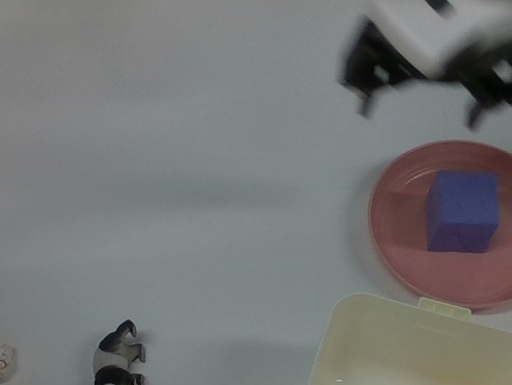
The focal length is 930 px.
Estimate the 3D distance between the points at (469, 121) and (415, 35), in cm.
22.0
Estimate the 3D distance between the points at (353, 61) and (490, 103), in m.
0.122
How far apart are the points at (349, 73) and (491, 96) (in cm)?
11.6
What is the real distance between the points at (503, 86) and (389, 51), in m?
0.098
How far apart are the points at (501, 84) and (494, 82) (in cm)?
0.5
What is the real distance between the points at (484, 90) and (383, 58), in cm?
8.3
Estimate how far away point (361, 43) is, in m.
0.694
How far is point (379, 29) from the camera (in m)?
0.694
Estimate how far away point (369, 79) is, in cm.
74.0
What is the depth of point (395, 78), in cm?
71.9
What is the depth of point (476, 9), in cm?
58.0
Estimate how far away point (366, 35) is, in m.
0.692
